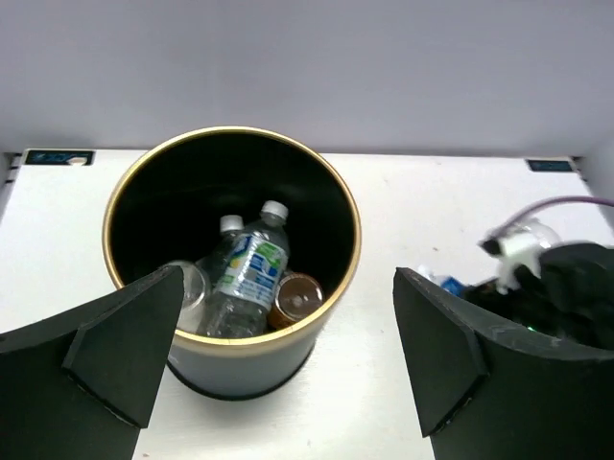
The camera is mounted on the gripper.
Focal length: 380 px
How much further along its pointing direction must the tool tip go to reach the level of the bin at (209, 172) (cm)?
23.7 centimeters

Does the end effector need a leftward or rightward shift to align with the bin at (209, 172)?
left

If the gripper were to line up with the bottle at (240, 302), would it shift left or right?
left

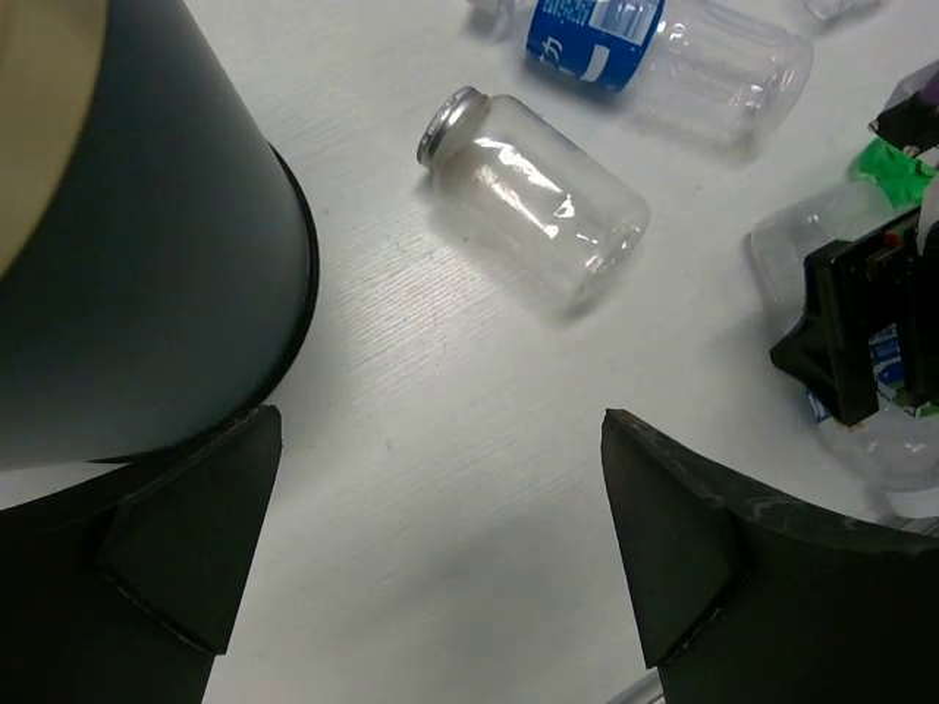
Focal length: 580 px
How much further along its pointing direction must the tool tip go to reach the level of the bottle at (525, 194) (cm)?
20.0 centimeters

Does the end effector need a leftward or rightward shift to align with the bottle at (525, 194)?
right

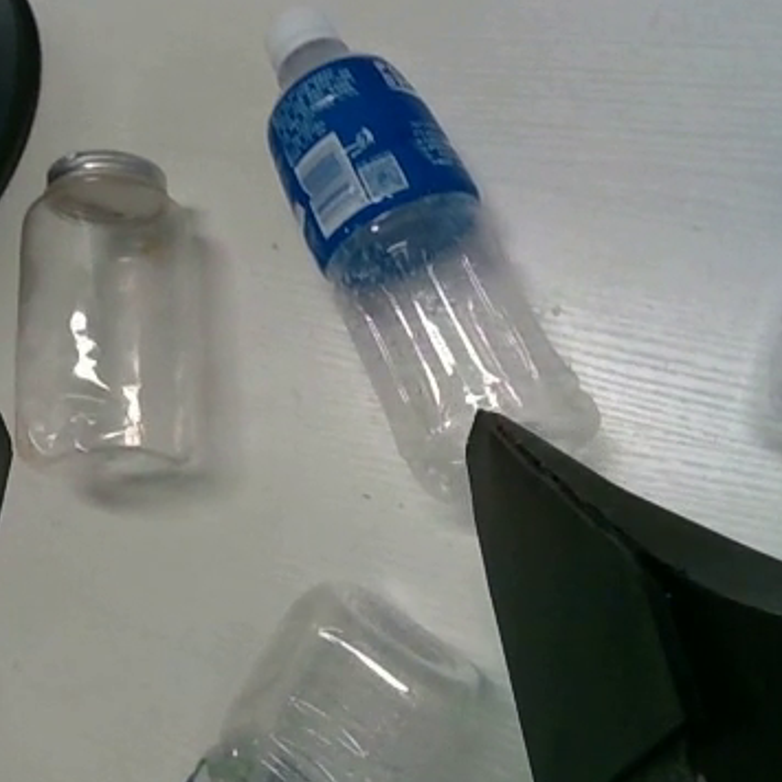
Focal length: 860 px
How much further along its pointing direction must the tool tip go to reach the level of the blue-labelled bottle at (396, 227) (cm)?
13.6 centimeters

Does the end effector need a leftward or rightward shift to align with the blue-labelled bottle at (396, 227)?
right

